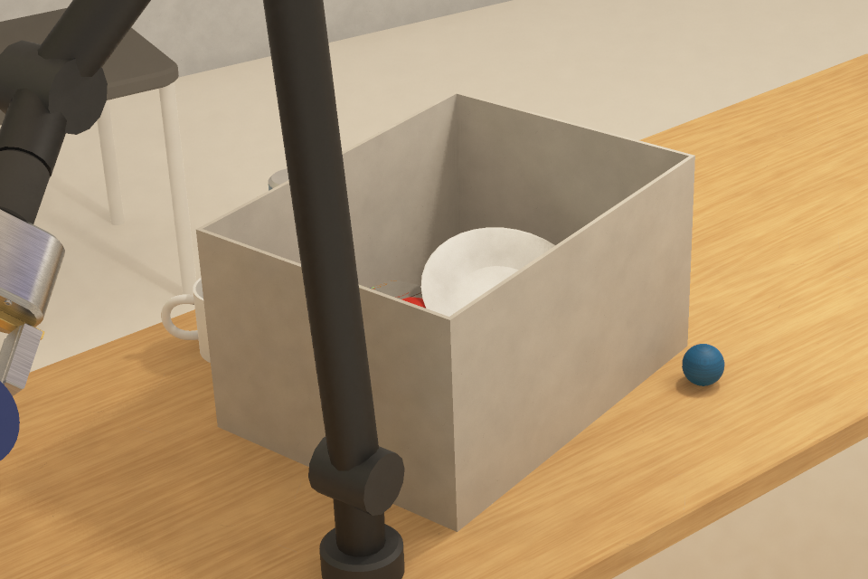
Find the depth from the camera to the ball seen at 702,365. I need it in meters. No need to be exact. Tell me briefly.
Close to 1.8 m.
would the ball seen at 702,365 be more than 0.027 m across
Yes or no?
yes
